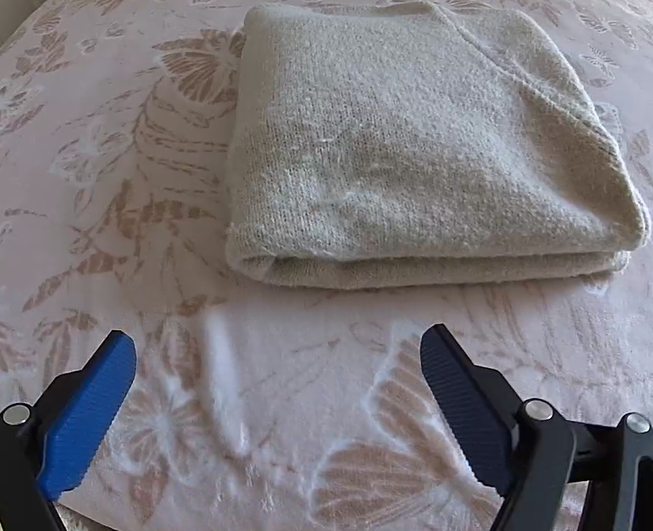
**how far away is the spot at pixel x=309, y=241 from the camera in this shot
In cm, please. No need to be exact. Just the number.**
18

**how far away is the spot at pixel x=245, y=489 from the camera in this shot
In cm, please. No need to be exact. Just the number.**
17

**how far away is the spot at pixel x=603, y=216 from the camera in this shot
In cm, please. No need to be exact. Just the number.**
19

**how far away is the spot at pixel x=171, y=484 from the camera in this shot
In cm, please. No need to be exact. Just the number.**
17

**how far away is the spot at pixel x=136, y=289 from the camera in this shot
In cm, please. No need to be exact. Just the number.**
21

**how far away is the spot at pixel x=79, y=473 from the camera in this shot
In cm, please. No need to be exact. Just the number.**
7

